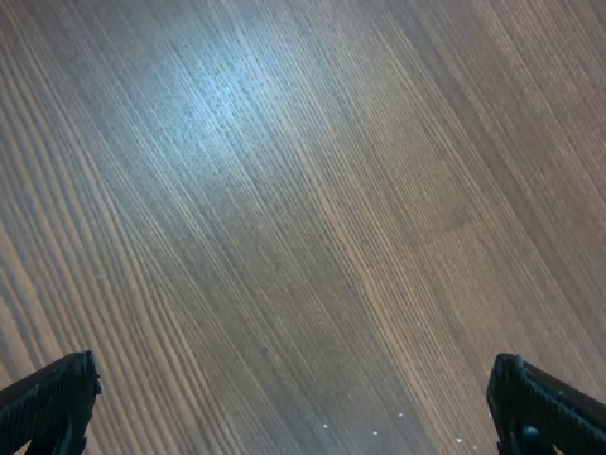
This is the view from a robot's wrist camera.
Pixel (491, 358) — depth?
around 30.6 centimetres
Pixel (407, 80) — depth?
around 30.7 centimetres
Pixel (115, 43) — depth?
around 28.2 centimetres
Pixel (193, 305) — depth?
around 28.2 centimetres
